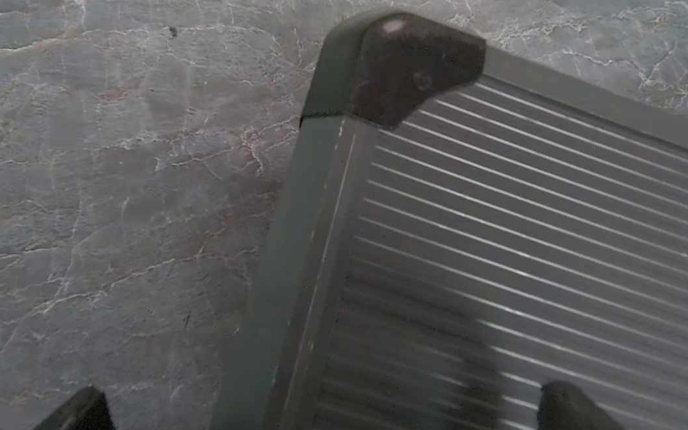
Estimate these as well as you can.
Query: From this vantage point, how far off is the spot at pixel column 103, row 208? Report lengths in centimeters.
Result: 19.3 centimeters
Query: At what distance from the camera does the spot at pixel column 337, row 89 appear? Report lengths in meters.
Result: 0.126 meters
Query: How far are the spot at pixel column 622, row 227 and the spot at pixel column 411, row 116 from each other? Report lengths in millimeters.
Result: 71 millimeters
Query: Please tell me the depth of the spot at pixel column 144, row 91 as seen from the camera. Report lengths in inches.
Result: 8.3 inches
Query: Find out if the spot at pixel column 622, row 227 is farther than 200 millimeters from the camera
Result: nope
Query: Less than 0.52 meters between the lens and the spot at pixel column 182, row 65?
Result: yep
